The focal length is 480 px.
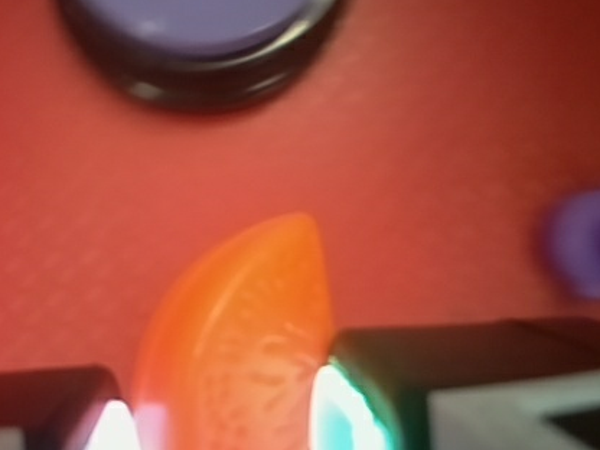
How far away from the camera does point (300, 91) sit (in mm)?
153

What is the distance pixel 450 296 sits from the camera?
0.160m

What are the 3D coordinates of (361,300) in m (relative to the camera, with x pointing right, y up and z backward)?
(0.019, -0.024, -0.155)

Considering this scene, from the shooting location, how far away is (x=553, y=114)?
0.169 meters

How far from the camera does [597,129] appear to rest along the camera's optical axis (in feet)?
0.563

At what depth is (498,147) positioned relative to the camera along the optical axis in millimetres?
165

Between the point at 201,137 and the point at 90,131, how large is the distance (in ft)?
0.114

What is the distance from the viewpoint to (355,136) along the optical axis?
0.511 ft

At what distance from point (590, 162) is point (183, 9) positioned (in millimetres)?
142

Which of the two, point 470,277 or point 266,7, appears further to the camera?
point 470,277

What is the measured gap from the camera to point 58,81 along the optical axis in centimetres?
13.9

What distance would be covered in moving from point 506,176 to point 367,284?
0.059 meters

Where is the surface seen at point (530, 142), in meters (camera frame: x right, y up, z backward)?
(0.076, 0.027, -0.167)

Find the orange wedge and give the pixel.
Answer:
[237,397]

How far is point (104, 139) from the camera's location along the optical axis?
14.1 cm

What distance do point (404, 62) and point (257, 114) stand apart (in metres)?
0.051
